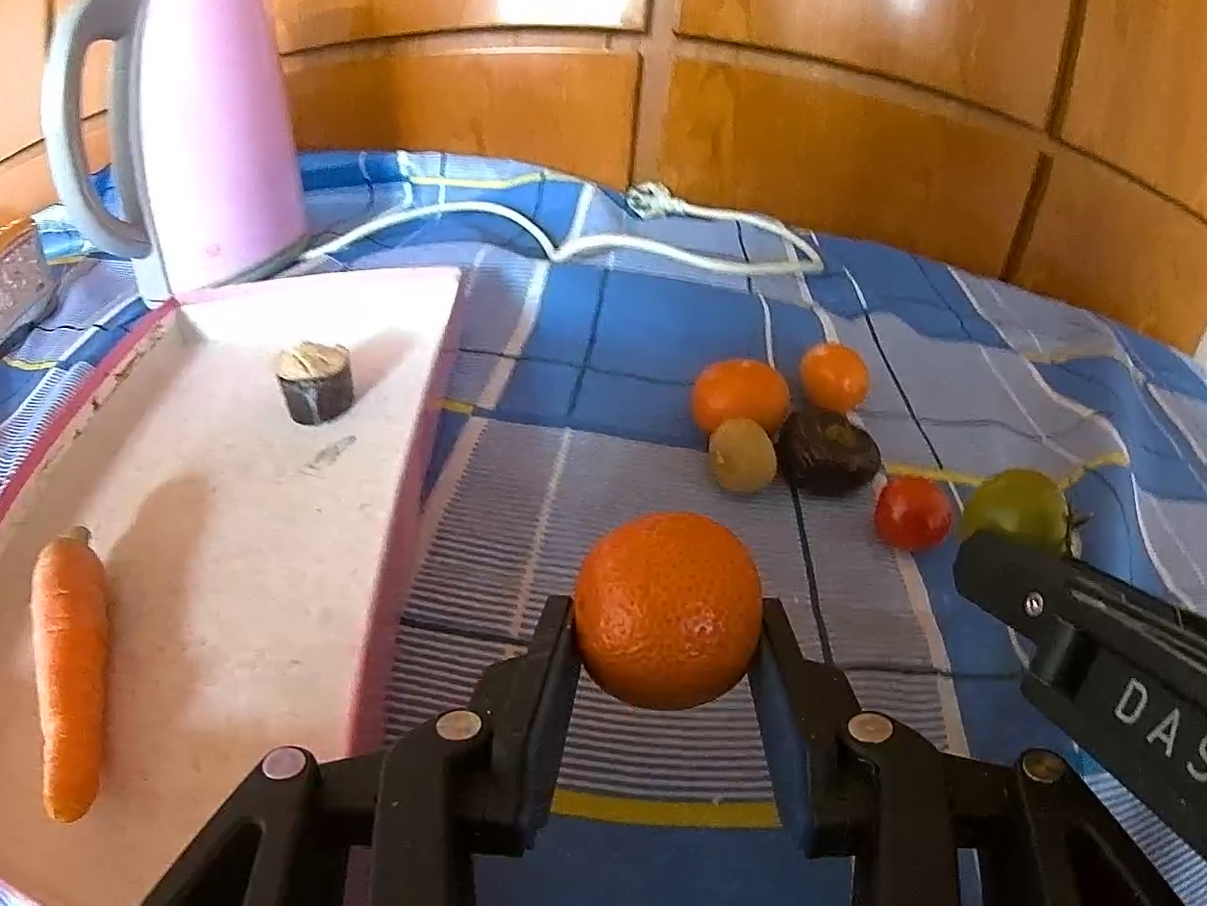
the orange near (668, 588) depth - 4.0 inches
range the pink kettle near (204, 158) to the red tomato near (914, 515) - 17.2 inches
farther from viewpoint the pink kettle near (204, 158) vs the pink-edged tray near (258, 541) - the pink kettle
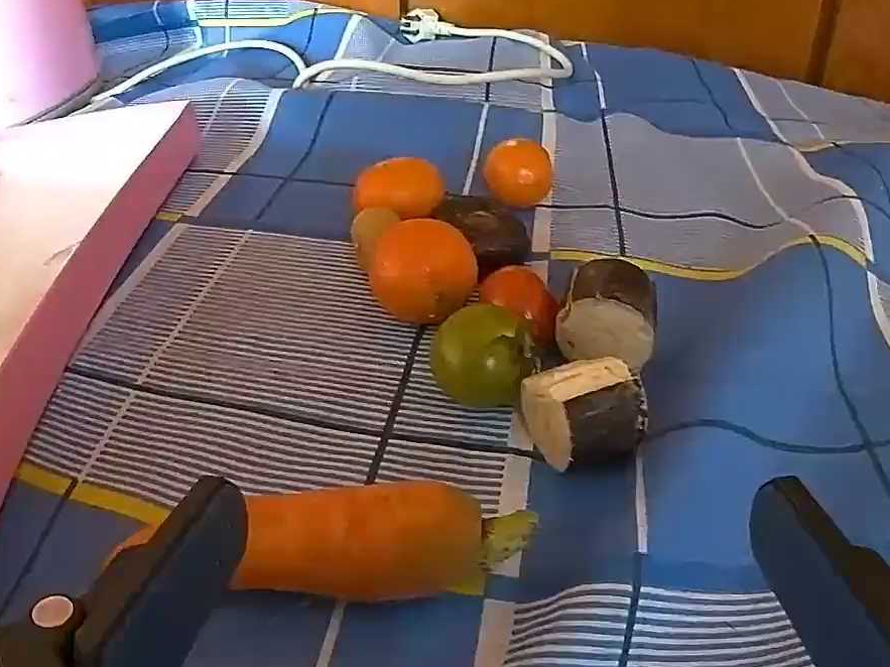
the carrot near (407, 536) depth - 5.3 inches
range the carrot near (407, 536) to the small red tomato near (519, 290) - 4.2 inches
